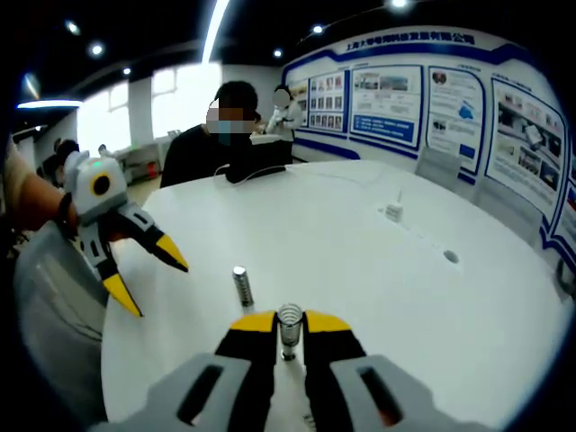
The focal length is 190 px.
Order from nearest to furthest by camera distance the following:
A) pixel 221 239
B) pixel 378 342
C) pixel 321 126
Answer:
pixel 378 342, pixel 221 239, pixel 321 126

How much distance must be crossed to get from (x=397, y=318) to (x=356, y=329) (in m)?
0.058

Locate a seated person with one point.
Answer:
(225, 134)

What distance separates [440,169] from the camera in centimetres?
132.5

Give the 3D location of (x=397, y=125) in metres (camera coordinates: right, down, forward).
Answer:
(1.290, -1.174, 1.808)

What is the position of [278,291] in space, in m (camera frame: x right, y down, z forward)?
(-0.015, 0.088, 0.232)

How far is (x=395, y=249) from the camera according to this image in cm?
30.2

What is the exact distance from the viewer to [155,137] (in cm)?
322.5

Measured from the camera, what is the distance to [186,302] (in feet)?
0.665

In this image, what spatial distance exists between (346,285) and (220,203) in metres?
0.358

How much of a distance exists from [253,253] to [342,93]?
121.56 inches

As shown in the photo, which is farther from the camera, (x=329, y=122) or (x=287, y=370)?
(x=329, y=122)

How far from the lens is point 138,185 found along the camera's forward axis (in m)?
3.193

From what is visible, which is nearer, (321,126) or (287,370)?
(287,370)

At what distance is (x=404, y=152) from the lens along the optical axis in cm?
185.6

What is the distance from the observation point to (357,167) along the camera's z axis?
0.811m

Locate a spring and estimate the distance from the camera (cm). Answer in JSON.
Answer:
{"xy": [290, 323], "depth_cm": 10.9}

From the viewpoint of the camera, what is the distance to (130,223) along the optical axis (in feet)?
0.539

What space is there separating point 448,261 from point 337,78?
126.88 inches
